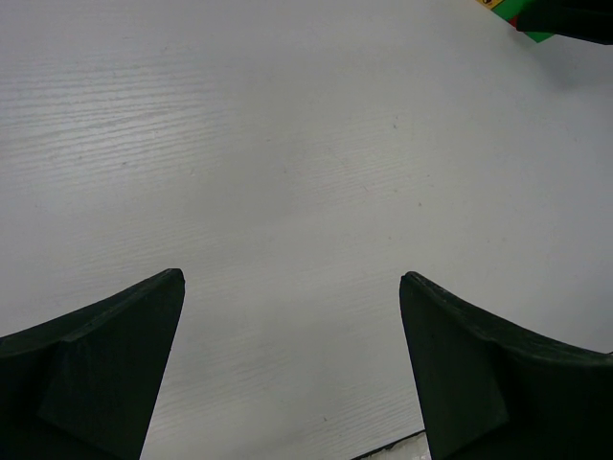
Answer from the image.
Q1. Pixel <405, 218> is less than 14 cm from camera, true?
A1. Nope.

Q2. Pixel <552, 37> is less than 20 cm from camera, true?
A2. Nope.

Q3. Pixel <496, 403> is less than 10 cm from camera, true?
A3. Yep.

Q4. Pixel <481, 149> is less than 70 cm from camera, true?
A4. Yep.

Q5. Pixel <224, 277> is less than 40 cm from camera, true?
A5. Yep.

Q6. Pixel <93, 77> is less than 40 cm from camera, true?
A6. Yep.

